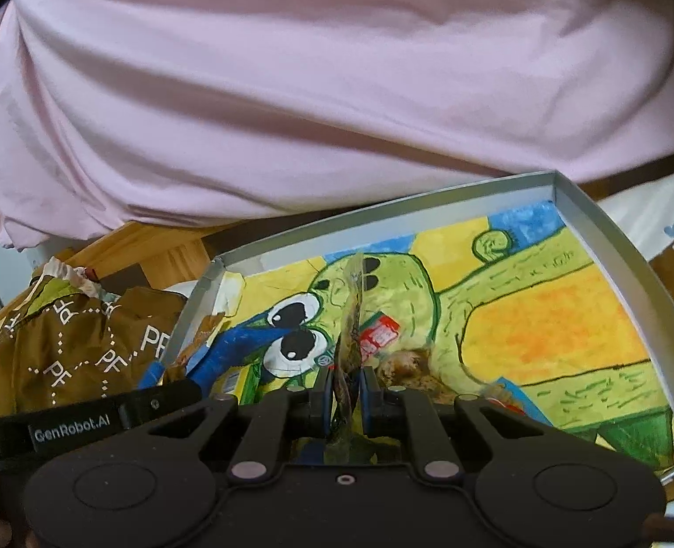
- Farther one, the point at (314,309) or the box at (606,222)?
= point at (314,309)
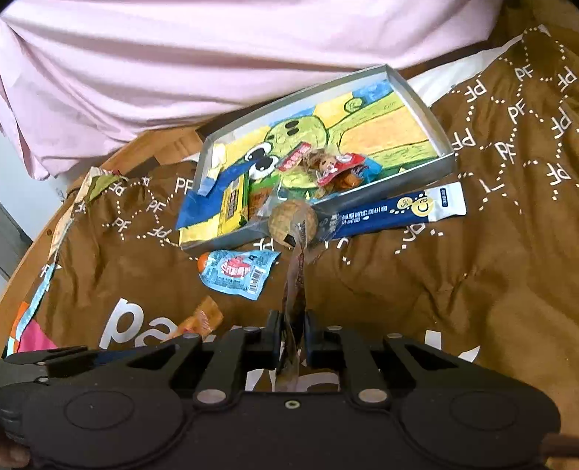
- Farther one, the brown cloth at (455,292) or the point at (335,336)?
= brown cloth at (455,292)
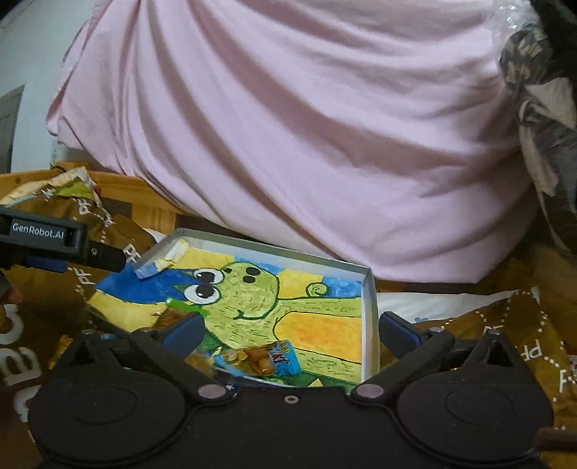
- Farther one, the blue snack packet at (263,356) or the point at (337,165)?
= point at (337,165)
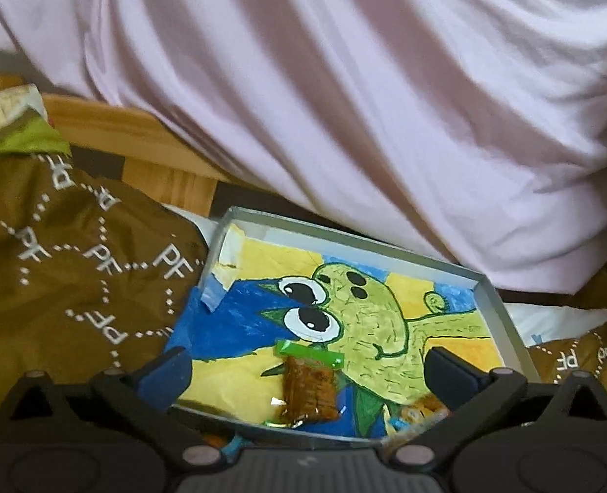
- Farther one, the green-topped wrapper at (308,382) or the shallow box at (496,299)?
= shallow box
